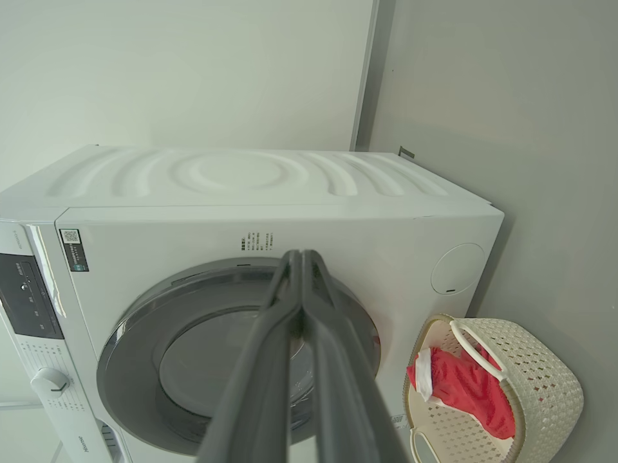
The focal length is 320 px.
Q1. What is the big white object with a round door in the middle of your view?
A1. It is a front-loading washing machine.

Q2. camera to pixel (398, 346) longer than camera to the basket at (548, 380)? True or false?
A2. true

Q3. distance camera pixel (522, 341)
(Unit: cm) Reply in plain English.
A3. Maybe 47.8 cm.

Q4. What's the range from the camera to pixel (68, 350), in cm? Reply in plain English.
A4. Roughly 45.9 cm.

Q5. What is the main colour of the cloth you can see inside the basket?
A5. Red

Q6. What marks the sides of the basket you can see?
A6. Lots of small holes

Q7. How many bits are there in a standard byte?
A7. Eight

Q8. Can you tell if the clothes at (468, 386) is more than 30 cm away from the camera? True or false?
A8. true

